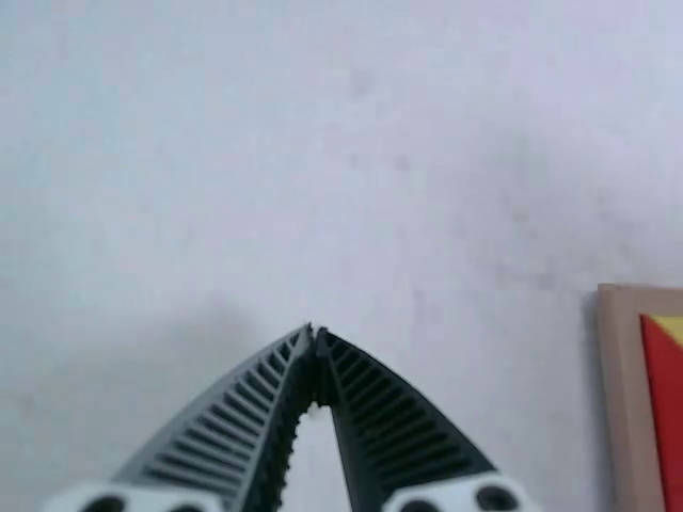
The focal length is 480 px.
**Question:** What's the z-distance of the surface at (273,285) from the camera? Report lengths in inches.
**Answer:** ~5.8 inches

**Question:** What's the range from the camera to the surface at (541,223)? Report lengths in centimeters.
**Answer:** ~15.7 centimeters

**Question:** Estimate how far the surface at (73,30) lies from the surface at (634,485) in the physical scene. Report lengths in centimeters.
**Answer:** ~22.4 centimeters

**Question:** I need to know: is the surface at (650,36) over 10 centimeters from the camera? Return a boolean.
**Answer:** True

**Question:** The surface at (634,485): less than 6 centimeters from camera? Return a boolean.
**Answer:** False

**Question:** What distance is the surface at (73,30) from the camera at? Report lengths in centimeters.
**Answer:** ~16.5 centimeters

